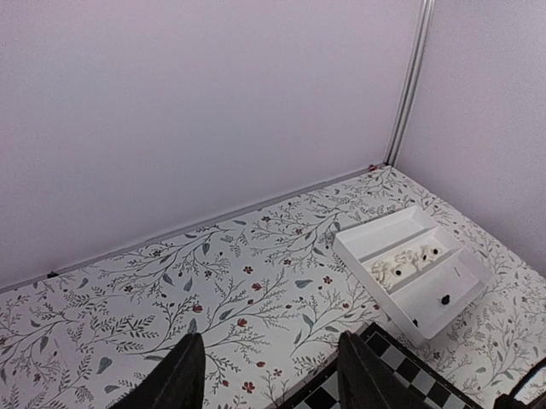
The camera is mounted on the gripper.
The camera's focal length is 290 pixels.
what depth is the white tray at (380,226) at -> Roughly 61.0cm
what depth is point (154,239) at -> Roughly 55.0cm
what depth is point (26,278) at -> Roughly 41.8cm
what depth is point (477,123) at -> Roughly 63.8cm
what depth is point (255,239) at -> Roughly 56.4cm
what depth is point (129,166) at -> Roughly 45.3cm
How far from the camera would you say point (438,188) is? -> Roughly 80.0cm
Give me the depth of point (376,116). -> Roughly 77.3cm
